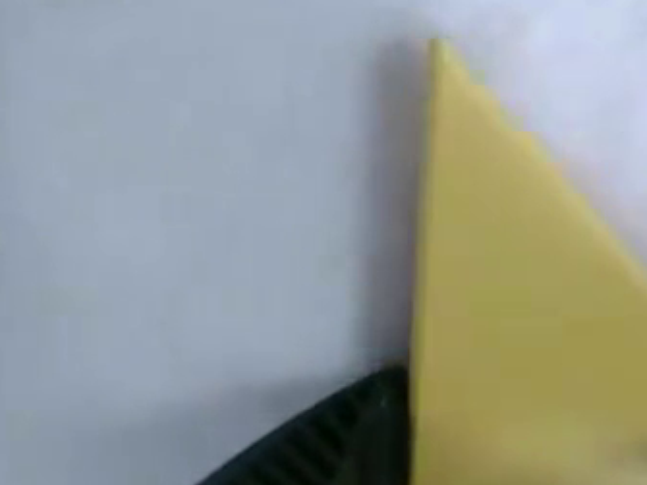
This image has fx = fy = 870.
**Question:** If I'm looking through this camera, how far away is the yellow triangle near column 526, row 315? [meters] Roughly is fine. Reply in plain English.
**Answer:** In this image, the depth of the yellow triangle near column 526, row 315 is roughly 0.11 meters.

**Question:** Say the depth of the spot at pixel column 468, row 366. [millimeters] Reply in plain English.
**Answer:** The distance between the lens and the spot at pixel column 468, row 366 is 114 millimeters.

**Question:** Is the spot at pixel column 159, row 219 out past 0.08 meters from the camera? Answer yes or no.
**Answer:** yes

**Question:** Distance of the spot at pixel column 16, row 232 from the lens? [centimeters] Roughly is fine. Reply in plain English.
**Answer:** From the viewpoint of this photo, the spot at pixel column 16, row 232 is 13 centimeters away.

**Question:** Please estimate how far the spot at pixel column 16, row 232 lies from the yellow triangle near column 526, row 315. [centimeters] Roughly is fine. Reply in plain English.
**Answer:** A string stretched from the spot at pixel column 16, row 232 to the yellow triangle near column 526, row 315 would measure 7 centimeters.

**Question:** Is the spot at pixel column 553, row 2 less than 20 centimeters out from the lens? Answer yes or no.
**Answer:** yes

